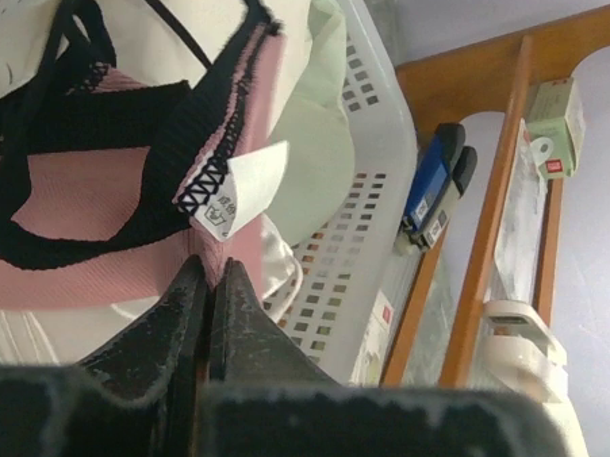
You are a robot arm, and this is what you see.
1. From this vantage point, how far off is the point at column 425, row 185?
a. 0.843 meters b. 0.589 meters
b
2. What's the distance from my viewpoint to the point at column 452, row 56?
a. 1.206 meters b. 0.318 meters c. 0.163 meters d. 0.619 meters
d
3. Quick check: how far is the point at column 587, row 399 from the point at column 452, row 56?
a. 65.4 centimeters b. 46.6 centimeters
b
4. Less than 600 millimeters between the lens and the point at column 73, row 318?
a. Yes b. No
a
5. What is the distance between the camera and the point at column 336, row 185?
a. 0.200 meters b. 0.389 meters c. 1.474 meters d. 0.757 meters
b
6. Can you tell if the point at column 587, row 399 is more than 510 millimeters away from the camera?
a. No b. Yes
b
